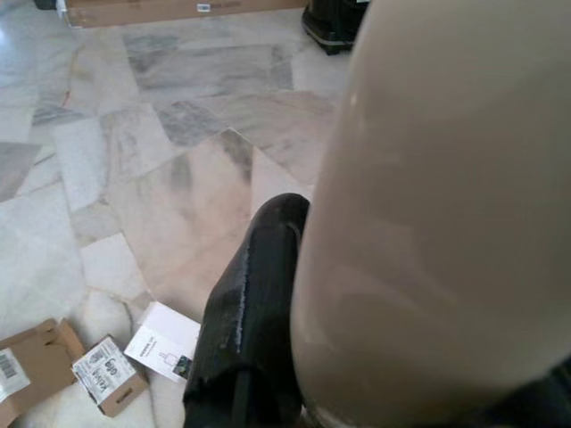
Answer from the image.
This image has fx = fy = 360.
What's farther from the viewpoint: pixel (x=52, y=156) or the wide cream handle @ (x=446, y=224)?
Pixel (x=52, y=156)
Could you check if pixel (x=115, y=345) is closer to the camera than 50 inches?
Yes
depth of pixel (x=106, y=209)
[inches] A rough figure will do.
35 inches
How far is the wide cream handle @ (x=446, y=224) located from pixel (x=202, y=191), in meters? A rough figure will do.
0.90 meters
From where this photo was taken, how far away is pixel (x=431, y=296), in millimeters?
60 millimeters
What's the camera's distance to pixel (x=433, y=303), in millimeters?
61 millimeters
